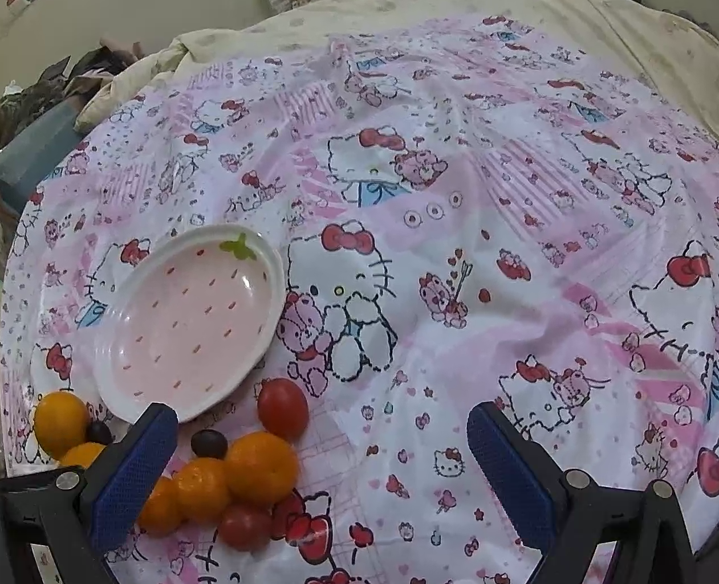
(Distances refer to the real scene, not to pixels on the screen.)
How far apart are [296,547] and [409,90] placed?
500 mm

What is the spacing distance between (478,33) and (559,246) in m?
0.590

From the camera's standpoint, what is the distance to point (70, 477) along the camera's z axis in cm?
5.4

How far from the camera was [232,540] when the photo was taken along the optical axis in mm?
150

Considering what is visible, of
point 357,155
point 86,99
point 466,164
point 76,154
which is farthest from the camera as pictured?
point 86,99

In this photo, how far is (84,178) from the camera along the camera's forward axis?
1.406ft

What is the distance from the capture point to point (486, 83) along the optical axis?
412 mm

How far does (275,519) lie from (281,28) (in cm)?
127.3

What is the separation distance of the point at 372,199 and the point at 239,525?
0.276 metres

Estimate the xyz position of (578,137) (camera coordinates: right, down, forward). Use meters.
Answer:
(0.244, -0.170, 0.304)

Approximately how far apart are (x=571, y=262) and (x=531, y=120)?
199 mm

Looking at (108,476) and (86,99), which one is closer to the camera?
(108,476)

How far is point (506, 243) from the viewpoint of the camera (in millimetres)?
257

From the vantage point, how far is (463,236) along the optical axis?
0.268m

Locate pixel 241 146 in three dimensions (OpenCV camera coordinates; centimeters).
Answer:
(-16.2, -20.8, 44.6)

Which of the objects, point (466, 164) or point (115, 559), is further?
point (466, 164)

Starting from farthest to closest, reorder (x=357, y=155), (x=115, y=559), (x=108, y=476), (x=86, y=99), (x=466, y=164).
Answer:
(x=86, y=99) → (x=357, y=155) → (x=466, y=164) → (x=115, y=559) → (x=108, y=476)

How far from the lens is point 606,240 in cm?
23.1

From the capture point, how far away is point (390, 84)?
434 millimetres

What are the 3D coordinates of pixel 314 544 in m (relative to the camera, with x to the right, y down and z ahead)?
(-0.020, 0.132, 0.148)

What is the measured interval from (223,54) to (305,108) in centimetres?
45.2

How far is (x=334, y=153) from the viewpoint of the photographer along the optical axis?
0.373 meters

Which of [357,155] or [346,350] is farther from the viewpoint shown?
[357,155]
